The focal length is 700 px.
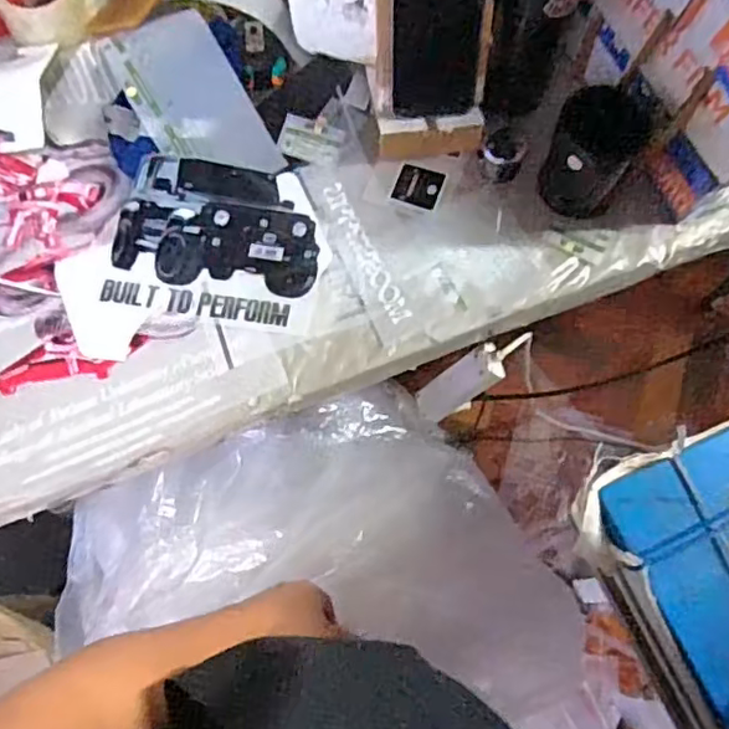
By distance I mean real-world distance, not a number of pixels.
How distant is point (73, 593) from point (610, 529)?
2.221 ft

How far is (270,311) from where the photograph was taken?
2.266ft

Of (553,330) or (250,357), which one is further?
(553,330)

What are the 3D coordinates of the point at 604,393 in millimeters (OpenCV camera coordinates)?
(503, 60, 1460)

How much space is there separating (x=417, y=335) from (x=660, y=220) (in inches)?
11.23

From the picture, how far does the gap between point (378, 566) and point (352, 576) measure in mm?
63

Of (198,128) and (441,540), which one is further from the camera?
(441,540)

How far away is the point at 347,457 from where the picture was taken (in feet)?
2.823

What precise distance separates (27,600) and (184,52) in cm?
82.5

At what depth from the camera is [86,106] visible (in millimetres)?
778

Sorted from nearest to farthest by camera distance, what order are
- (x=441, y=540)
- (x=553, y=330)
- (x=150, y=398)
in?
1. (x=150, y=398)
2. (x=441, y=540)
3. (x=553, y=330)

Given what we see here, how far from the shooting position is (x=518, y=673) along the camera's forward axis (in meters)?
0.779

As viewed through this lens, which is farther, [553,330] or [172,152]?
[553,330]

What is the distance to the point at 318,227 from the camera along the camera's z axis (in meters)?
0.720

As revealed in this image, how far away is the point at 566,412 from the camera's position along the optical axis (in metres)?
1.462

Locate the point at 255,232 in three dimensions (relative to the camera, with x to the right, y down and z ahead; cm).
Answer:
(-11.1, -13.4, 71.9)

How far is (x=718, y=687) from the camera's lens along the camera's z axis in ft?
1.292

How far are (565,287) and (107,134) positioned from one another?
51.4 cm

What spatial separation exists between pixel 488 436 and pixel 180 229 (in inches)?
36.23

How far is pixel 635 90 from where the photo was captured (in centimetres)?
69.1

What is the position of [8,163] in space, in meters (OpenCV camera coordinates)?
(-0.381, -0.215, 0.755)

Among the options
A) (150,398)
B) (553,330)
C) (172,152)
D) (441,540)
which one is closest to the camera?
(150,398)

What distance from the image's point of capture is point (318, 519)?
84.7 centimetres
